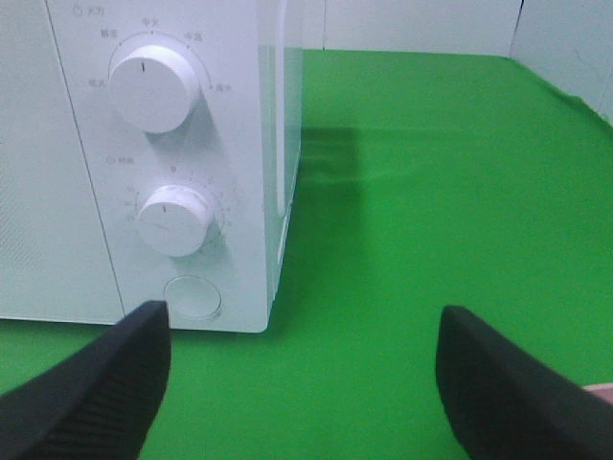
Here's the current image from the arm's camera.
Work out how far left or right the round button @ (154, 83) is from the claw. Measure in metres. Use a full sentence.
The lateral move that lines the hand up with the round button @ (154, 83) is 0.065 m left.

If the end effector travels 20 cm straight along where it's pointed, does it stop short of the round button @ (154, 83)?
No.

